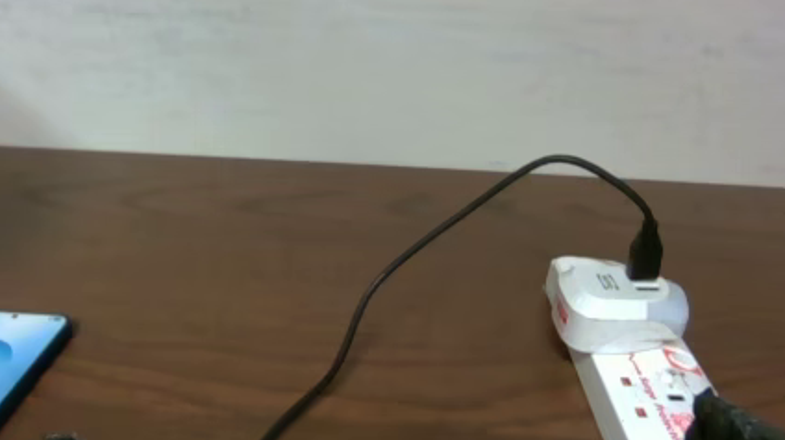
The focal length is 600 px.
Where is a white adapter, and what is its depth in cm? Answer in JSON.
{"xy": [621, 318], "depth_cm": 31.8}
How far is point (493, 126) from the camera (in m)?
0.584
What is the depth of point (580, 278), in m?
0.339
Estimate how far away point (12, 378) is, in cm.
32.0
